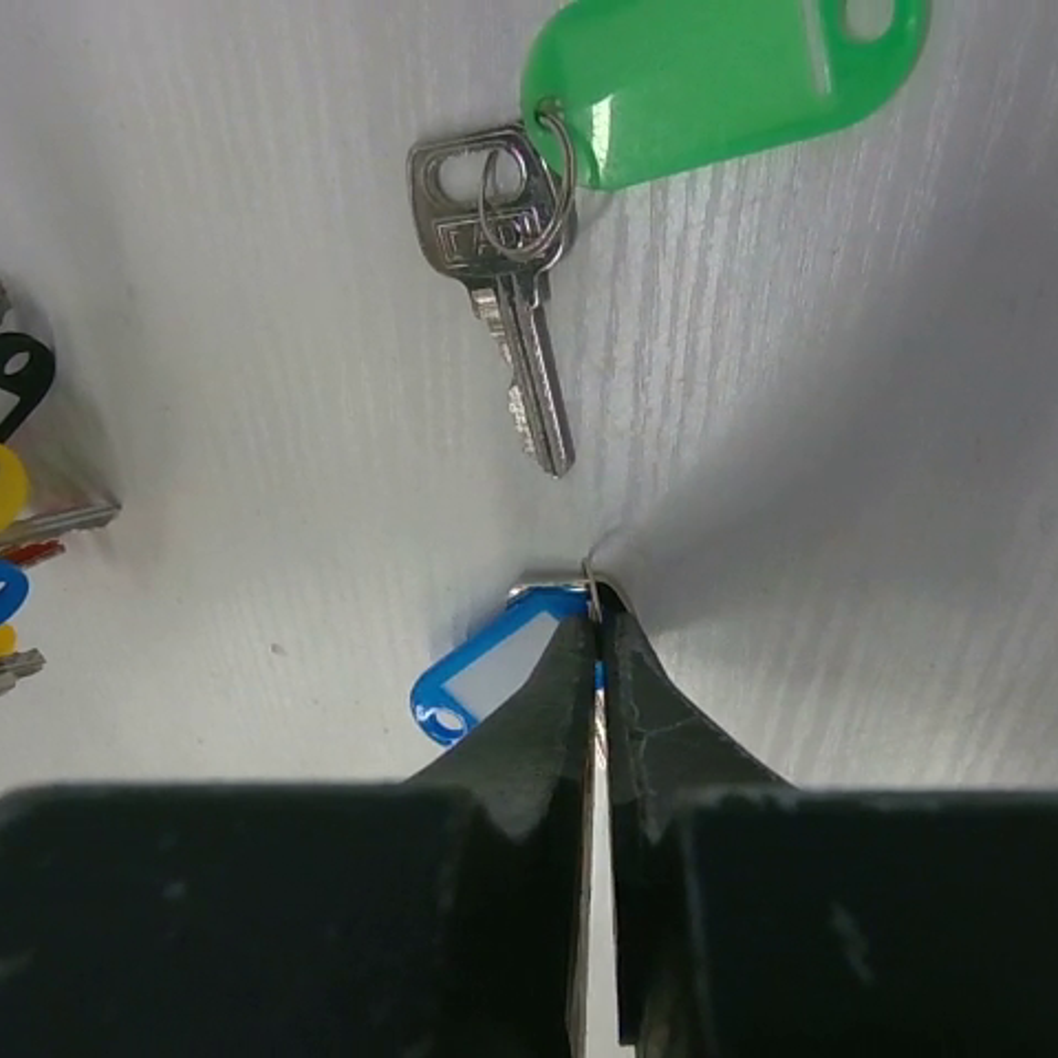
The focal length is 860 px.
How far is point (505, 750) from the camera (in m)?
0.09
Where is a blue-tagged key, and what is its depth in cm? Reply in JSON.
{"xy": [468, 684], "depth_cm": 16.1}
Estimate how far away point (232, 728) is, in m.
0.22
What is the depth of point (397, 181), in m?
0.12
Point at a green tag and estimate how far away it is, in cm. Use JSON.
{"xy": [664, 87], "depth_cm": 10.3}
